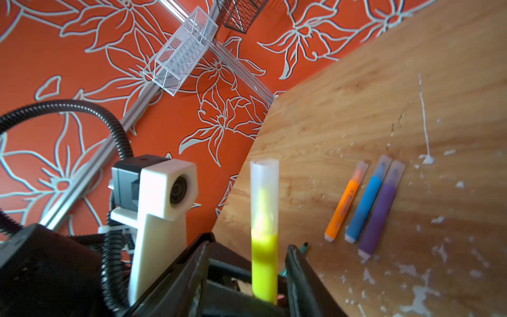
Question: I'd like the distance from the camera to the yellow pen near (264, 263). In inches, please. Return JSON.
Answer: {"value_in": 3.8}

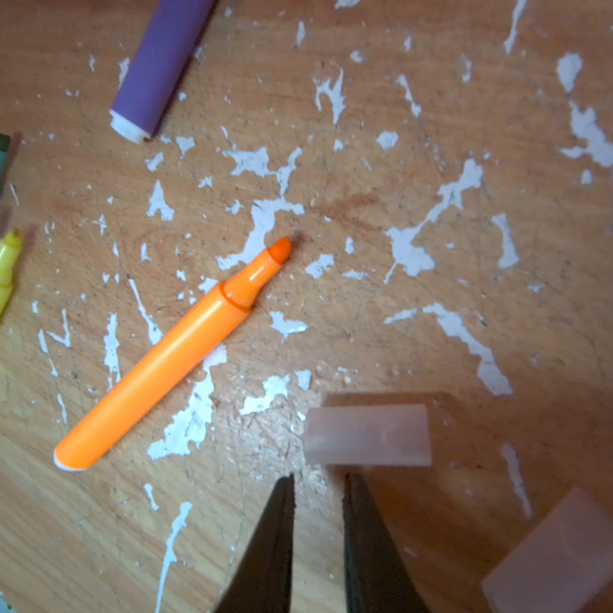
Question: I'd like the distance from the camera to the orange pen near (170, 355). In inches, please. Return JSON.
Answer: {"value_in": 4.7}

